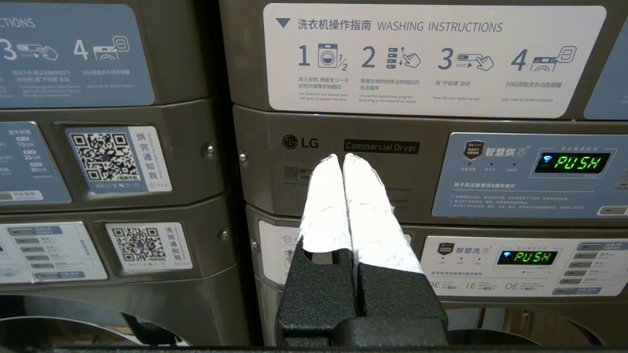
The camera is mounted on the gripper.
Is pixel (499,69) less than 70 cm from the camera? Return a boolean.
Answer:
True
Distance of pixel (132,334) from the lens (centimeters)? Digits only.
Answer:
53.6
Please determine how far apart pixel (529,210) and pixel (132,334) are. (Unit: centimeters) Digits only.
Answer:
62.4
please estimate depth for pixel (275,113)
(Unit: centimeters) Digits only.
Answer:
32.2
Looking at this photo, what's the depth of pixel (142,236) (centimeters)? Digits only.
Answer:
42.7
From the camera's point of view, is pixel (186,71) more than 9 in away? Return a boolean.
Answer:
True
